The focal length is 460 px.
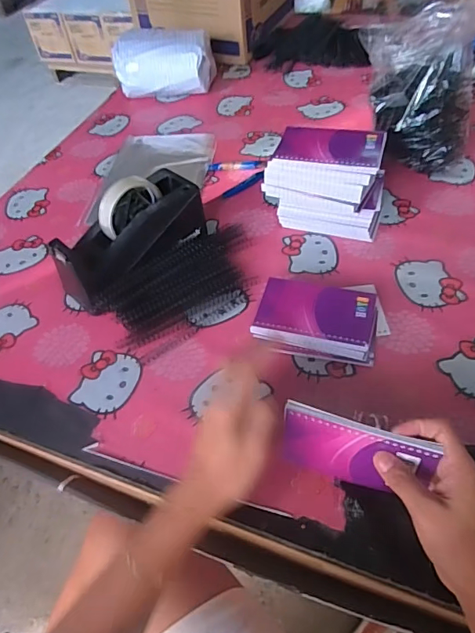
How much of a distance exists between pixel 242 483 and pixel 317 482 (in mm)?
103

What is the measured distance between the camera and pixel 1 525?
131.5cm

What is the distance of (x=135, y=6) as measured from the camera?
107.4 centimetres

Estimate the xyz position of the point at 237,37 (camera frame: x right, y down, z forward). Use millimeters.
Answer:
(-1, -610, 1005)

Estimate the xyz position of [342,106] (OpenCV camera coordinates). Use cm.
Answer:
(20.4, -40.8, 89.6)

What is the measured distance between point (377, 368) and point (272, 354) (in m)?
0.118

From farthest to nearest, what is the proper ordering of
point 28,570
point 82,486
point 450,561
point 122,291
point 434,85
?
point 28,570
point 434,85
point 122,291
point 82,486
point 450,561

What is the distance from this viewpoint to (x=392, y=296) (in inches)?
22.68

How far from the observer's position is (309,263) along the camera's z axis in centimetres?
62.5

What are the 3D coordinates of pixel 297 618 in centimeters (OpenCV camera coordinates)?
(14.3, 72.2, 110.1)

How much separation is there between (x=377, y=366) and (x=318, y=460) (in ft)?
0.471

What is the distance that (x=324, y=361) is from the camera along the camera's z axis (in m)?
0.521

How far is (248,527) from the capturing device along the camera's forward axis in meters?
0.416

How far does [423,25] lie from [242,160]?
0.338 metres

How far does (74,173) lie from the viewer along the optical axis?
83.4 centimetres

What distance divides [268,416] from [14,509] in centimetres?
125.9

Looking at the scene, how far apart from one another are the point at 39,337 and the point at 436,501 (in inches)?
18.90

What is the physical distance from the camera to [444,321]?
1.789ft

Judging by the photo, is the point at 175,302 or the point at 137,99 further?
the point at 137,99

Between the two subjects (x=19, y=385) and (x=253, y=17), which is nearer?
(x=19, y=385)

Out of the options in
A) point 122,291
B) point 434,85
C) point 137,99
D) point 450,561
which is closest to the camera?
point 450,561

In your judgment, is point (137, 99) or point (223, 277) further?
point (137, 99)

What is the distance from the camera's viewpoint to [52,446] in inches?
19.19
